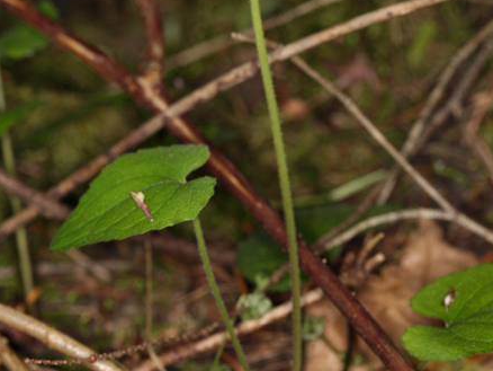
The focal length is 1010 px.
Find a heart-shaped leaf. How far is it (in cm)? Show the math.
Location: (128, 191)
Opposite edges: (52, 241), (208, 156)
Size in the image = sqrt((208 - 52)**2 + (241 - 156)**2) = 178 px
True size ~ 2.8 cm
Distance from the camera = focal length * true size / size in the image = 1010 * 2.8 / 178 = 15.9 cm
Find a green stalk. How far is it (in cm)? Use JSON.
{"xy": [278, 135], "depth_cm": 15.6}
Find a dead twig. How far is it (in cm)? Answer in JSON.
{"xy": [410, 168], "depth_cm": 19.5}
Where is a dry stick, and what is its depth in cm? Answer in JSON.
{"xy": [213, 91], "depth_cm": 19.2}
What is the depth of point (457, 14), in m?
0.263
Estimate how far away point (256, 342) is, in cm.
19.7
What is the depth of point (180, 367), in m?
0.192
